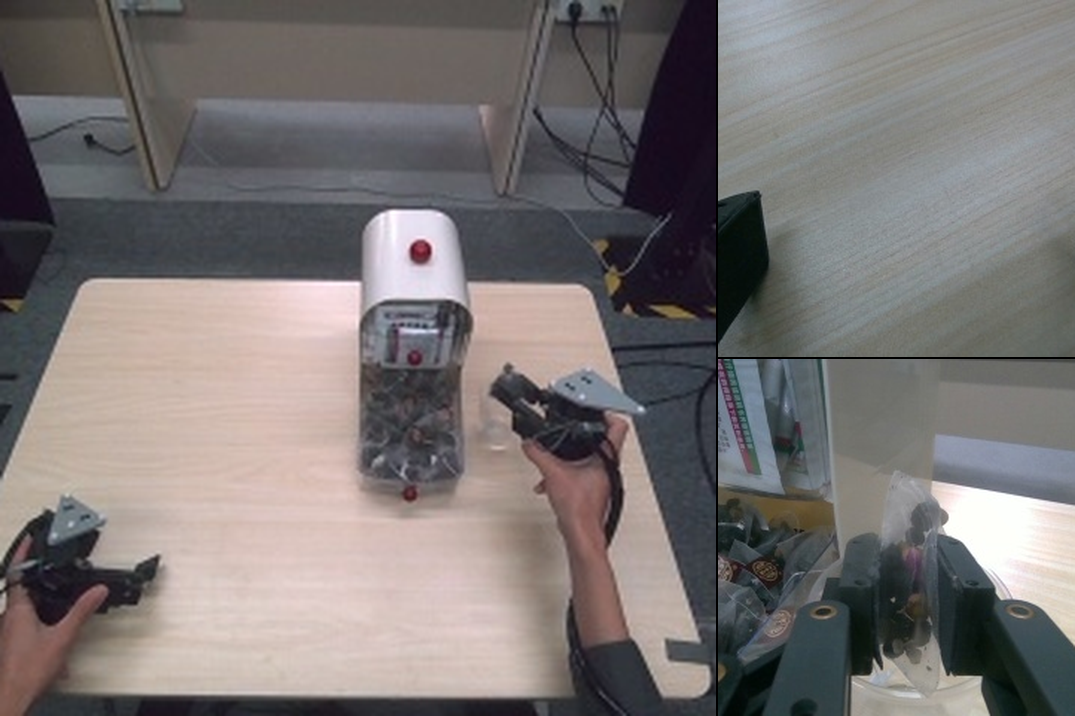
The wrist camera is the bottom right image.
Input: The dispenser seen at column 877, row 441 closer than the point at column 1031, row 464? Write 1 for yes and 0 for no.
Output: 1
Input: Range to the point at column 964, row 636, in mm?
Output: The distance between the lens and the point at column 964, row 636 is 79 mm.
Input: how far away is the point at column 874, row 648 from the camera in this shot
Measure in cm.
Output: Looking through the camera, the point at column 874, row 648 is about 8.1 cm away.
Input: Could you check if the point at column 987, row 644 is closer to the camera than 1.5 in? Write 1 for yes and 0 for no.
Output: 0
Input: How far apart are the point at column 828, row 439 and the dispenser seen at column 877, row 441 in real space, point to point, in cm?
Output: Taking depth into account, the point at column 828, row 439 and the dispenser seen at column 877, row 441 are 4.6 cm apart.
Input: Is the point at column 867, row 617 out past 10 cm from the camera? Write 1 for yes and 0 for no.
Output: 0
